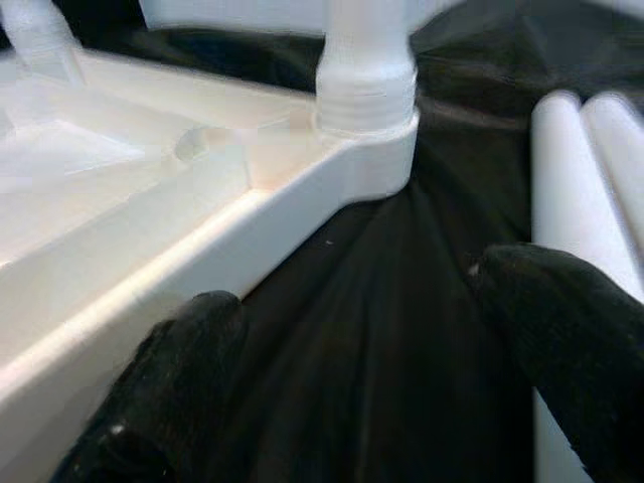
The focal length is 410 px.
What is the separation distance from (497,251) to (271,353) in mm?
80

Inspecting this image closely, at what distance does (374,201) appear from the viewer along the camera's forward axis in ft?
0.725

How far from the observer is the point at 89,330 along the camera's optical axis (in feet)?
0.319

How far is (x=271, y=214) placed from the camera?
15.0cm

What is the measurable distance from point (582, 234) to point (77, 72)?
35.4 cm

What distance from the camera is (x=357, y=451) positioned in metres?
0.111

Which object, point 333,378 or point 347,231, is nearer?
point 333,378

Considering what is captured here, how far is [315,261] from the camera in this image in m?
0.178

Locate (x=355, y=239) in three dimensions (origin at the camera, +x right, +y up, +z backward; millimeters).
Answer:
(16, -2, -194)

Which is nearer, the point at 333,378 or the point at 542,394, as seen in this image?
the point at 542,394

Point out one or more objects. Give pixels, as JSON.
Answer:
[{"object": "loose legs", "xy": [585, 171]}]

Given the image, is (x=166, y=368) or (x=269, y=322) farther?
(x=269, y=322)

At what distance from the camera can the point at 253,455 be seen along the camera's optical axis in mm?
110

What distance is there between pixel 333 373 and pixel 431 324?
0.042 metres

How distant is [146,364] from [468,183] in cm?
20.9

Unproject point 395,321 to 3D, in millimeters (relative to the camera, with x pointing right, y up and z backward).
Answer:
(27, -32, -152)

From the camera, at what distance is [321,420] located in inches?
4.66

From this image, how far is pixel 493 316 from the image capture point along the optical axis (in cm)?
9.5
